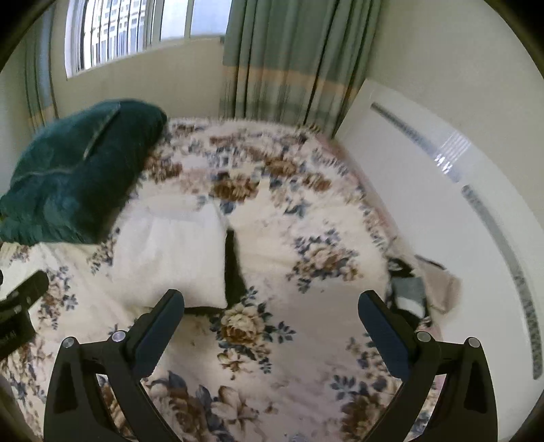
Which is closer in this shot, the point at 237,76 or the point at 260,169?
the point at 260,169

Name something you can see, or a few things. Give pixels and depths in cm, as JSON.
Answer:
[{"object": "folded white garment", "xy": [170, 252], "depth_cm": 35.3}, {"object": "floral bedspread", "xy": [306, 221], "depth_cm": 61.2}]

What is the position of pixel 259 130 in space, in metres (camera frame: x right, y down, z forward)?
(-0.053, -0.514, 0.995)

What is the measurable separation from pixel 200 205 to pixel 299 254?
0.313 meters

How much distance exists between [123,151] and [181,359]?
2.188 feet

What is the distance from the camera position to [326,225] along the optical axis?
0.618 m

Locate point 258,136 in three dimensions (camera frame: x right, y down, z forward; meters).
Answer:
(-0.055, -0.456, 0.944)

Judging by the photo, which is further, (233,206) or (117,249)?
(233,206)

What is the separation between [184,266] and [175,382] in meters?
0.233

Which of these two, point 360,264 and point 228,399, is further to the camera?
point 360,264

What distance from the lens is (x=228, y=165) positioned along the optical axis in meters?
0.738

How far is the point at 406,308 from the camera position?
0.424 metres

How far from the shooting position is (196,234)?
0.384 meters

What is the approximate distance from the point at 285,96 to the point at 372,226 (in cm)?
96.8

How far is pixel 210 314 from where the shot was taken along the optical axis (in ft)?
1.308

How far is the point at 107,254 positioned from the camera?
0.427 metres

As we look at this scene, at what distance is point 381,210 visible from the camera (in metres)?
0.760

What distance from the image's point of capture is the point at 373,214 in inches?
27.56
